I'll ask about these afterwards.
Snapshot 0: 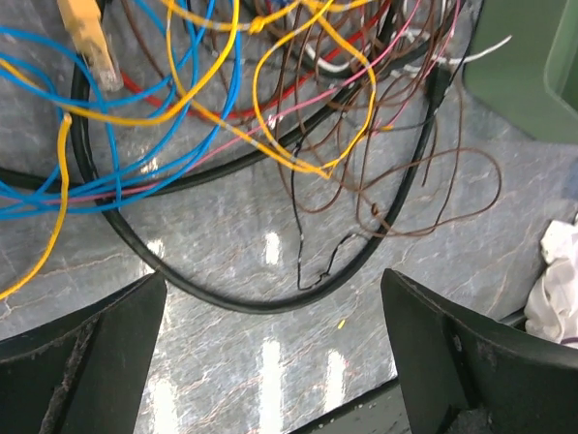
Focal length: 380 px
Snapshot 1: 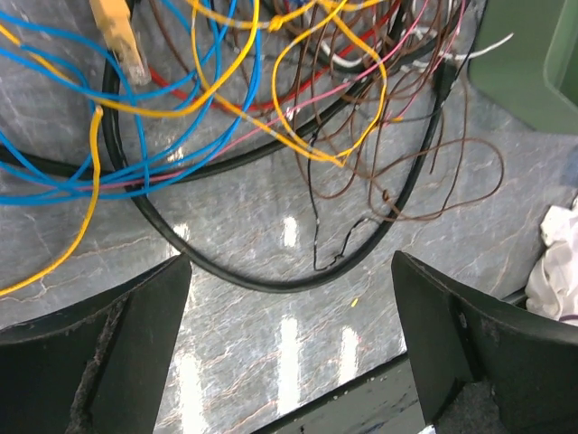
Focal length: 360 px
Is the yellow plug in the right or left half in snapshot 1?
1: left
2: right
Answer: 1
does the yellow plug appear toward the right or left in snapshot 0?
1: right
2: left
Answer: 2
